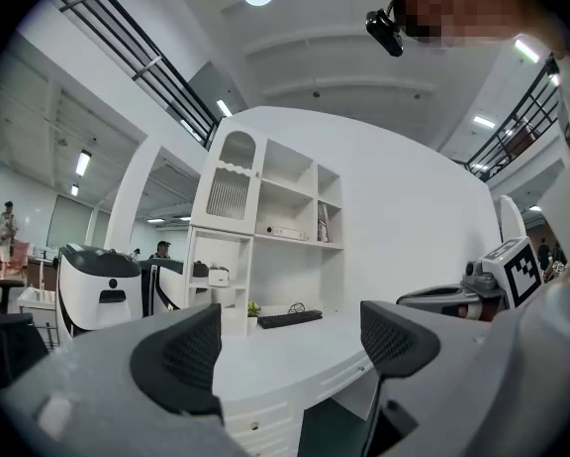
Query: does the camera sit more than 10 in from the tissue pack at (220, 277)
Return a boolean.
Result: true
Query: Camera distance of the point at (422, 170)? [inches] Digits only.
Result: 45.0
Query: how about the point at (262, 285), is it farther than 80 in from the camera
Return a boolean.
Result: false
Query: Tell me the distance between the point at (417, 271) and the tissue pack at (220, 277). [inches] Digits only.
Result: 51.9
Query: Say the depth of the point at (417, 271). [inches] Digits only.
Result: 34.7
Query: What distance separates the point at (202, 174) from the camera? [inches] Digits only.
Result: 25.1
Query: Find the distance between the point at (262, 285) and the point at (422, 170). [inches] Digits only.
Result: 77.8
Query: How much distance lies between the point at (360, 257) and the point at (266, 296), point to point? [inches] Digits only.
Result: 35.0
